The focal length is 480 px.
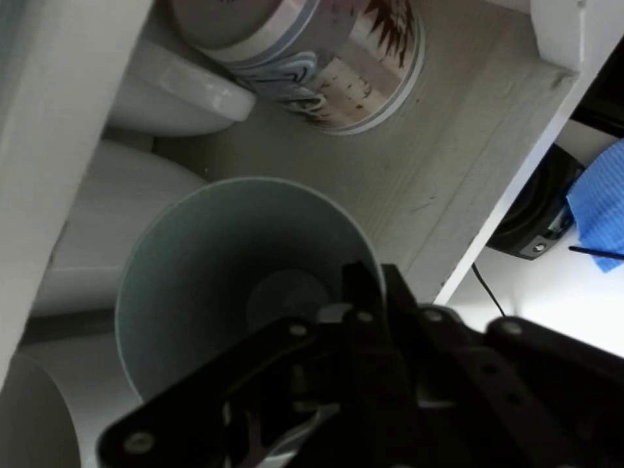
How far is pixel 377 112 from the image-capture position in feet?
0.85

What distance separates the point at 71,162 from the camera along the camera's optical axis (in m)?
0.09

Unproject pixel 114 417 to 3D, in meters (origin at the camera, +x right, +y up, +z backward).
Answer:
(-0.084, -0.078, -0.197)

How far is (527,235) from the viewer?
0.66 meters

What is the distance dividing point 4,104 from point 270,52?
0.424 ft

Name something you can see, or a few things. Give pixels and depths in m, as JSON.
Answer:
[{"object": "white vessel", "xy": [106, 221], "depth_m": 0.222}, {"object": "printed mug", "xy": [334, 85], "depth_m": 0.225}]

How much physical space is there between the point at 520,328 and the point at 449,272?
0.14 meters

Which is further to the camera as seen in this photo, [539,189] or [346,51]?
[539,189]

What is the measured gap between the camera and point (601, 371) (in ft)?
0.35

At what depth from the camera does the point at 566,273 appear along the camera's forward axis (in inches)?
26.65

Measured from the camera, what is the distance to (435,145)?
0.852ft

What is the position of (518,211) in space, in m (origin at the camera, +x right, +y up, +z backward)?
(0.275, 0.030, -0.656)

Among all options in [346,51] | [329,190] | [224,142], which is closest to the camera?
[346,51]

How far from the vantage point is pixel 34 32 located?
0.08 metres

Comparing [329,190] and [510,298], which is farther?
[510,298]

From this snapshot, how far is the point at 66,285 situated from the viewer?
0.21m

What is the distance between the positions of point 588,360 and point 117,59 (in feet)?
0.39

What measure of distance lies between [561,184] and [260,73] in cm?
55.0
